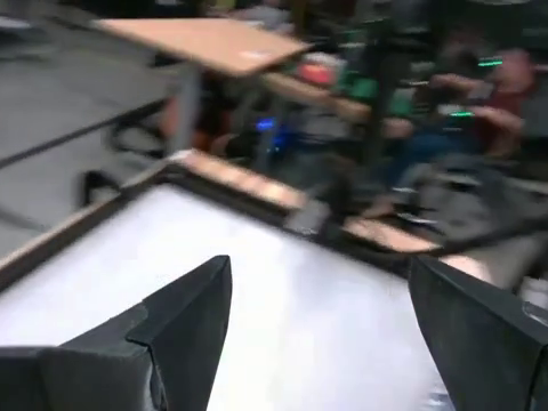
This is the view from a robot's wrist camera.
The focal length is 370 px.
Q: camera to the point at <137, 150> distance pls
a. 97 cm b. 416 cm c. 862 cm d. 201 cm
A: d. 201 cm
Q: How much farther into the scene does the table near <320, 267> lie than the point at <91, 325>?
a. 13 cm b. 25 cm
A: b. 25 cm
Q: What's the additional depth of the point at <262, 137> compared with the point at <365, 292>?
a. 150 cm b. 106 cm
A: a. 150 cm
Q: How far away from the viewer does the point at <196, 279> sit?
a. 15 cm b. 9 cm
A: b. 9 cm
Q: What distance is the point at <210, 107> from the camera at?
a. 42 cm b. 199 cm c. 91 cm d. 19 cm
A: b. 199 cm
